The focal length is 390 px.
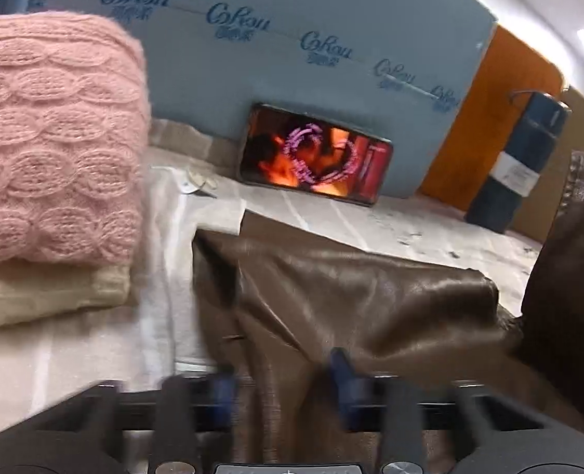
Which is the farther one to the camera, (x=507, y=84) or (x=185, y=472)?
(x=507, y=84)

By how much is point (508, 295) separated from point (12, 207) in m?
0.373

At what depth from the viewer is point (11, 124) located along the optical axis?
0.120m

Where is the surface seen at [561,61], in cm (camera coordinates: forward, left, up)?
(394.5, -365.1, 247.0)

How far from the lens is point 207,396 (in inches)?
3.51

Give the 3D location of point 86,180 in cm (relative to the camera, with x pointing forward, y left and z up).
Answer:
(13.4, 7.9, 2.3)

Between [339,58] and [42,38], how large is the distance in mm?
259

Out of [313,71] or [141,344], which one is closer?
[141,344]

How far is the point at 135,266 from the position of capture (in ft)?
0.572

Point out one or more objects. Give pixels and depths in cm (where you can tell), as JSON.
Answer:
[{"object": "brown leather jacket", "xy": [356, 302]}, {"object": "orange panel", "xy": [496, 104], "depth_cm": 45.7}, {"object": "pink sweater", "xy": [3, 140], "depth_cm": 11.6}, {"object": "phone", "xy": [315, 152], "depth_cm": 35.8}, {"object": "dark flask", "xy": [516, 160], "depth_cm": 44.9}]

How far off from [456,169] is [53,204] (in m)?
0.514

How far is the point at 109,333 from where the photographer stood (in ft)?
0.475

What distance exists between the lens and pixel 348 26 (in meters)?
0.313

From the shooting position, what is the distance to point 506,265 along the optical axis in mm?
394

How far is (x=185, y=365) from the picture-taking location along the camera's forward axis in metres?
0.146

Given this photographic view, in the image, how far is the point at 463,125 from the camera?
481 mm

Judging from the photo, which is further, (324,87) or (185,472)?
(324,87)

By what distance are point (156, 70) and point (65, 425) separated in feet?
0.897
